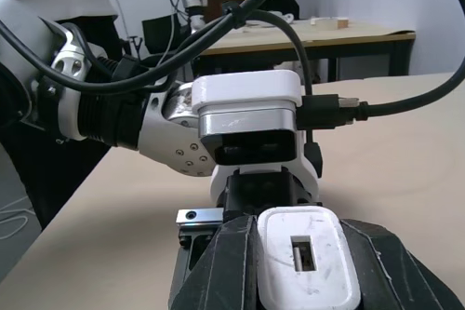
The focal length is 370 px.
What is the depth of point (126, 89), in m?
0.175
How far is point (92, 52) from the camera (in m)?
0.246
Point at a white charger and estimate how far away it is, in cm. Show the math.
Pixel: (304, 269)
Opposite edges: (263, 306), (359, 303)
Size in the image = √((359 − 263)² + (306 − 303)²) = 96 px
Physical size ≈ 2.0 cm
Distance = focal length × physical size / size in the image = 370 × 2.0 / 96 = 7.7 cm
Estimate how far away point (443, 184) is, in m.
0.328
